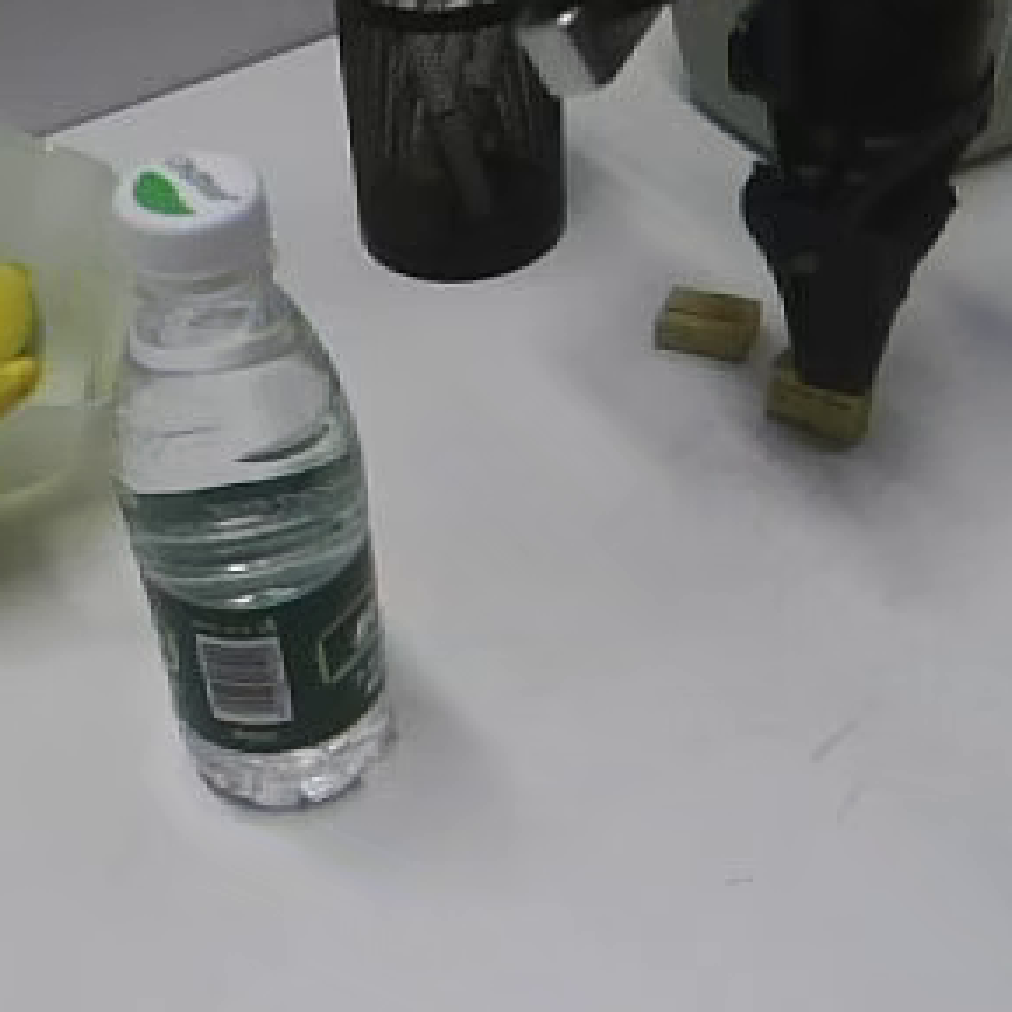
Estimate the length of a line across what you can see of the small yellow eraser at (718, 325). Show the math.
Real span ~ 3.2 cm
Endpoints: (661, 314), (753, 333)
Apparent span = sqrt((753 - 661)**2 + (333 - 314)**2) = 94 px
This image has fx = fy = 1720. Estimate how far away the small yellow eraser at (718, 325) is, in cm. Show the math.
Distance = focal length * real span / apparent span = 1720 * 3.2 / 94 = 58.6 cm
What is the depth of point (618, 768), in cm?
46.6
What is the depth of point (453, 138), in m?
0.59
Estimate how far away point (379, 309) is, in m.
0.62
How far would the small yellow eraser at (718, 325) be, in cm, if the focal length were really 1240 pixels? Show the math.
Distance = focal length * real span / apparent span = 1240 * 3.2 / 94 = 42.2 cm
